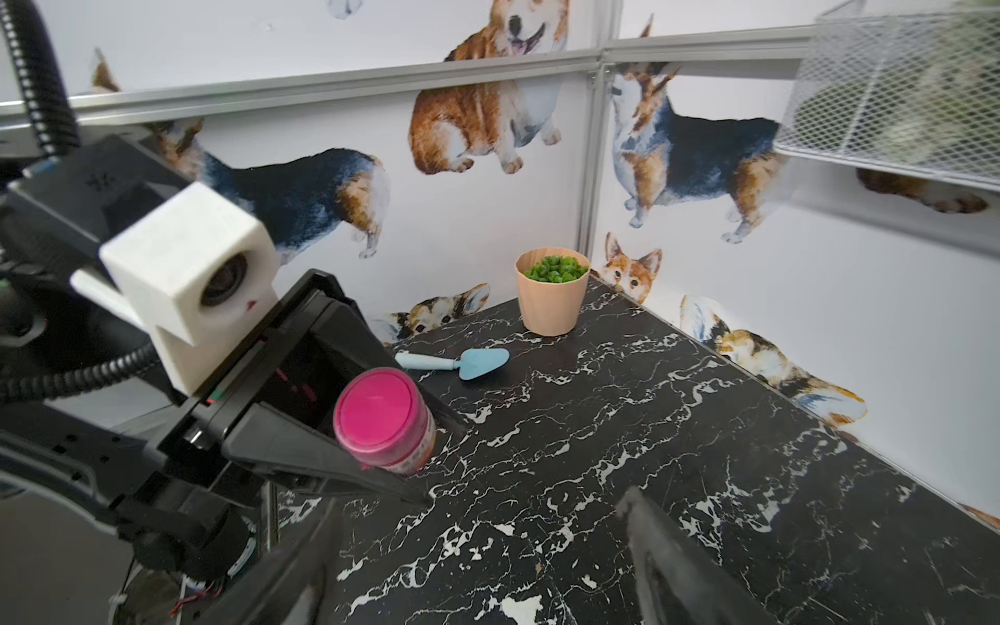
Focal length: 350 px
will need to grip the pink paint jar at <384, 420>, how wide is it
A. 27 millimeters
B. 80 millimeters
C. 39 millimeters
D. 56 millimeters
C.
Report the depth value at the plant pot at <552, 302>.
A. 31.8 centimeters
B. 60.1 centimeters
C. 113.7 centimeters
B.
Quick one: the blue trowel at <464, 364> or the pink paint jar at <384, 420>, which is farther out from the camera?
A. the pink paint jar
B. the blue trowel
B.
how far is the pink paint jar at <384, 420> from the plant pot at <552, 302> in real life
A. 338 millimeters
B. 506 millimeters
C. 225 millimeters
B.
